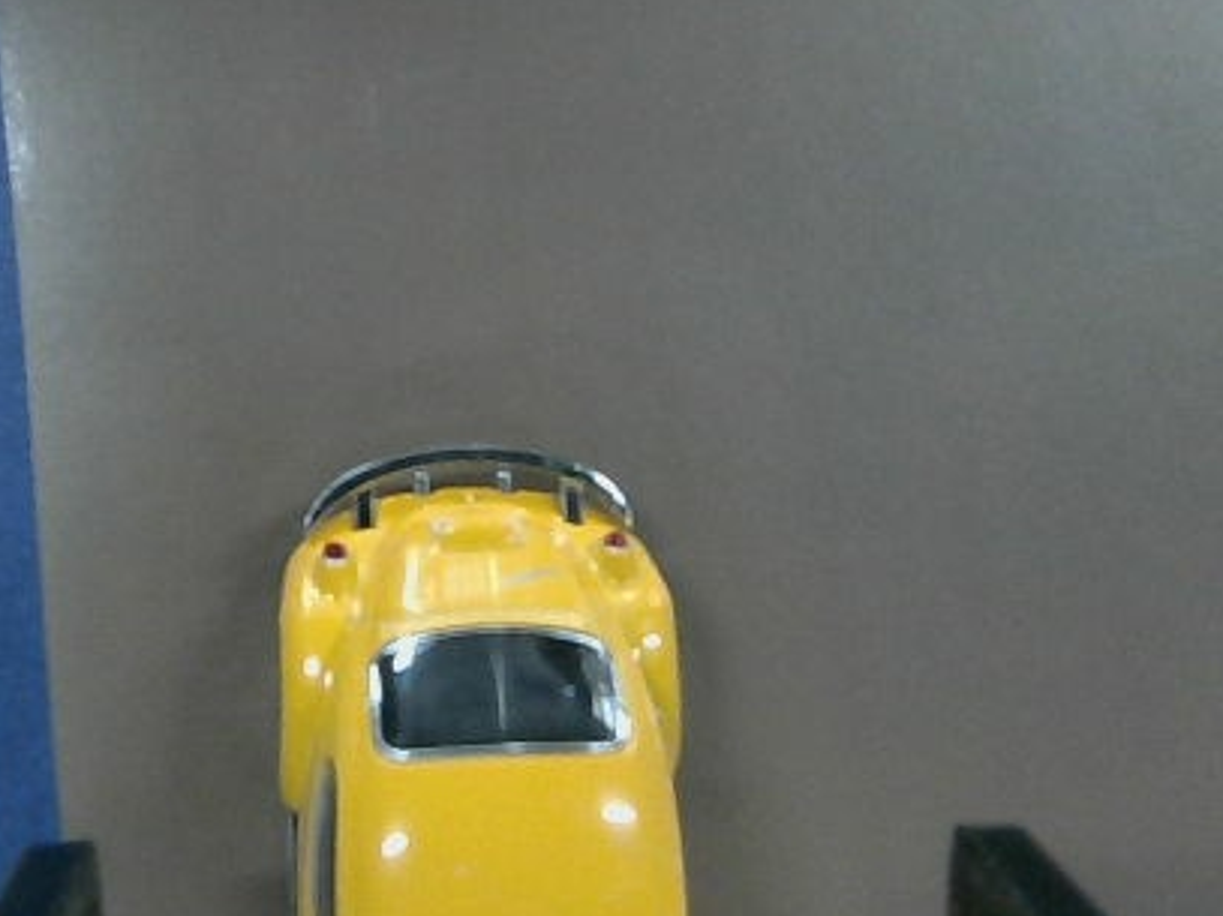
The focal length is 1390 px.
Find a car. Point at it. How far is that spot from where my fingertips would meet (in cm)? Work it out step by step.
Where the fingertips would meet: at (517, 878), depth ≈ 16.0 cm
Car: at (476, 605), depth ≈ 15.5 cm
Forward = object depth - fingertip depth = 15.5 - 16.0 = -0.5 cm
Right of the fingertips ≈ -0.5 cm
Down from the fingertips ≈ -3.2 cm
Total distance = √(forward² + right² + down²) = √((-0.5)² + (-0.5)² + (-3.2)²) = 3.3 cm
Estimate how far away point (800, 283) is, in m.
0.192
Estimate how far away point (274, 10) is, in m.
0.191
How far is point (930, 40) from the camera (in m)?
0.198
